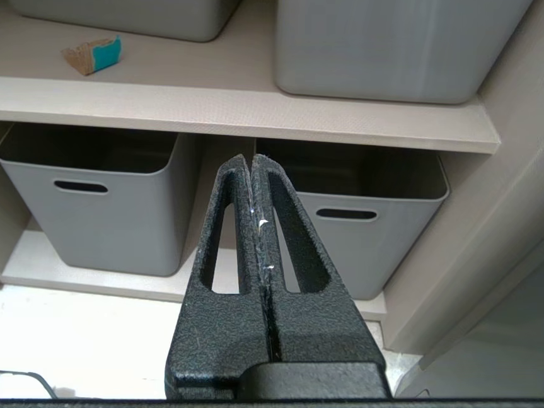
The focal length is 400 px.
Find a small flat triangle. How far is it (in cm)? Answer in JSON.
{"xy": [92, 55], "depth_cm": 50.9}
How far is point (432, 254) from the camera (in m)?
0.586
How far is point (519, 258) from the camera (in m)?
0.480
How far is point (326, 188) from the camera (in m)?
0.822
